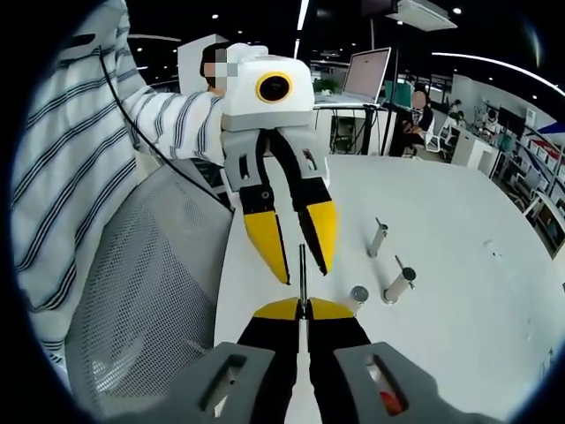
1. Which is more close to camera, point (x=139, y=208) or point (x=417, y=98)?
Point (x=139, y=208)
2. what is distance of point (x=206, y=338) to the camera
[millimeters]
Roughly 204 millimetres
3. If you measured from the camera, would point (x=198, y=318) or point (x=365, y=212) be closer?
Point (x=198, y=318)
